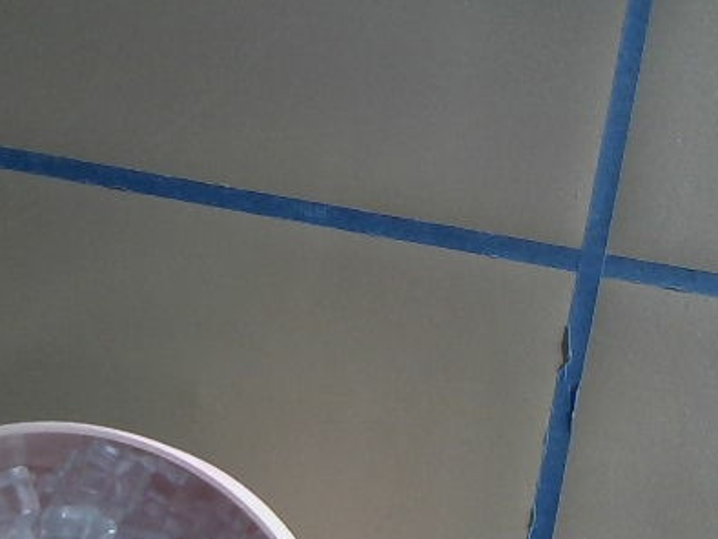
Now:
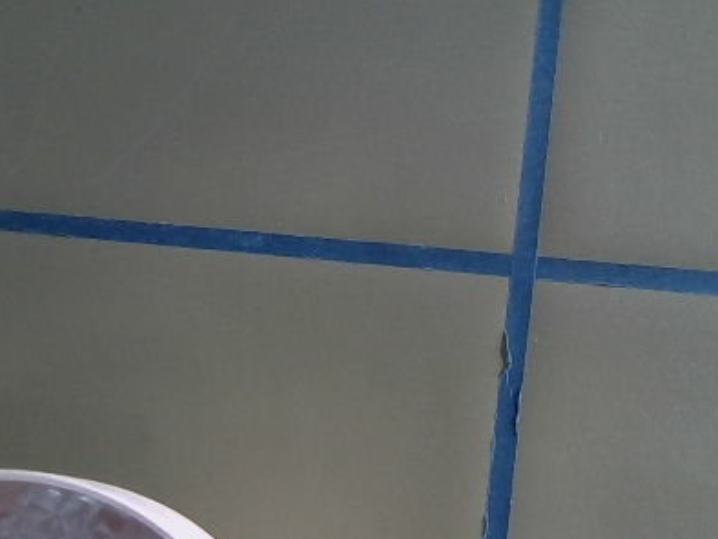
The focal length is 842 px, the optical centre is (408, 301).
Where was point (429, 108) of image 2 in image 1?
[508, 95]
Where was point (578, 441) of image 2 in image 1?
[632, 442]
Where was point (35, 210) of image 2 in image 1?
[92, 160]
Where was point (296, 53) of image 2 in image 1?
[377, 26]
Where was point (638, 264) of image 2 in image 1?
[706, 271]
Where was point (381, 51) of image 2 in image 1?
[465, 33]
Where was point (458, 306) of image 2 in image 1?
[522, 297]
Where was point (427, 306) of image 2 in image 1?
[491, 294]
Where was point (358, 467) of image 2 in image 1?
[407, 449]
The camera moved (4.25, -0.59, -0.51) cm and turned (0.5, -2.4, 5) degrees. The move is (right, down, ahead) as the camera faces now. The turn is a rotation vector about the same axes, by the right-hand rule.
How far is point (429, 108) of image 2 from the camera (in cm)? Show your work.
Same point in image 1: (508, 95)
Lens distortion: small
With the camera's turn undone = (508, 95) rotated by (-0.5, 2.4, -5) degrees = (526, 92)
Disparity in x = 526 − 429 = 97 px
Pixels from centre = 526 − 408 = 118 px
Depth = (focal length × move right − pixels from centre × move ahead) / disparity = (842 × 4.25 − 118 × (-0.51)) / 97 = (3578.5 − (-60.18)) / 97 = 3638.68 / 97 = 37.5 cm
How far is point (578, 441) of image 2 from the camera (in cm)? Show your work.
Same point in image 1: (632, 442)
Lens distortion: small
With the camera's turn undone = (632, 442) rotated by (-0.5, 2.4, -5) degrees = (683, 429)
Disparity in x = 683 − 578 = 105 px
Pixels from centre = 683 − 408 = 275 px
Depth = (focal length × move right − pixels from centre × move ahead) / disparity = (842 × 4.25 − 275 × (-0.51)) / 105 = (3578.5 − (-140.25)) / 105 = 3718.75 / 105 = 35.4 cm
